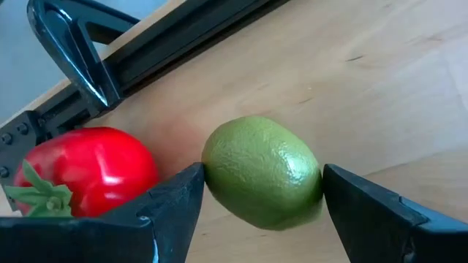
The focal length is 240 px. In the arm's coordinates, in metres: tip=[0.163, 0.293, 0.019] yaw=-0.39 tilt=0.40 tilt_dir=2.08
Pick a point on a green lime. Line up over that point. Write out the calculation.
Green lime: pixel (262, 172)
Spot straight below the gripper: (257, 175)
Gap right in the image ≈ 0.003 m
Gap up in the image ≈ 0.005 m
Image right, in the arm's axes = (cos(yaw), sin(yaw)) = (cos(-0.39), sin(-0.39)) = (0.925, -0.380)
Image up, in the arm's axes = (-sin(yaw), cos(yaw)) = (0.380, 0.925)
Move = gap right × image right + gap up × image up = 0.003 × (0.925, -0.380) + 0.005 × (0.380, 0.925) = (0.005, 0.003) m
Target = tip + move = (0.163, 0.293) + (0.005, 0.003) = (0.168, 0.296) m
Length of the move = √(0.005² + 0.003²) = 0.006 m
Already lined up (within 0.02 m)? 0.006 < 0.02, so yes
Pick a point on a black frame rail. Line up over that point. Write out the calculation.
Black frame rail: pixel (183, 47)
Spot straight below the gripper: (257, 175)
Gap right in the image ≈ -0.046 m
Gap up in the image ≈ 0.064 m
Image right, in the arm's axes = (cos(yaw), sin(yaw)) = (cos(-0.39), sin(-0.39)) = (0.925, -0.380)
Image up, in the arm's axes = (-sin(yaw), cos(yaw)) = (0.380, 0.925)
Move = gap right × image right + gap up × image up = -0.046 × (0.925, -0.380) + 0.064 × (0.380, 0.925) = (-0.018, 0.077) m
Target = tip + move = (0.163, 0.293) + (-0.018, 0.077) = (0.145, 0.370) m
Length of the move = √((-0.018)² + 0.077²) = 0.079 m
Already lined up (within 0.02 m)? 0.079 ≥ 0.02, so no
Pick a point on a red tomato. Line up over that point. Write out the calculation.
Red tomato: pixel (84, 172)
Spot straight below the gripper: (257, 175)
Gap right in the image ≈ -0.078 m
Gap up in the image ≈ 0.001 m
Image right, in the arm's axes = (cos(yaw), sin(yaw)) = (cos(-0.39), sin(-0.39)) = (0.925, -0.380)
Image up, in the arm's axes = (-sin(yaw), cos(yaw)) = (0.380, 0.925)
Move = gap right × image right + gap up × image up = -0.078 × (0.925, -0.380) + 0.001 × (0.380, 0.925) = (-0.072, 0.031) m
Target = tip + move = (0.163, 0.293) + (-0.072, 0.031) = (0.091, 0.324) m
Length of the move = √((-0.072)² + 0.031²) = 0.078 m
Already lined up (within 0.02 m)? 0.078 ≥ 0.02, so no
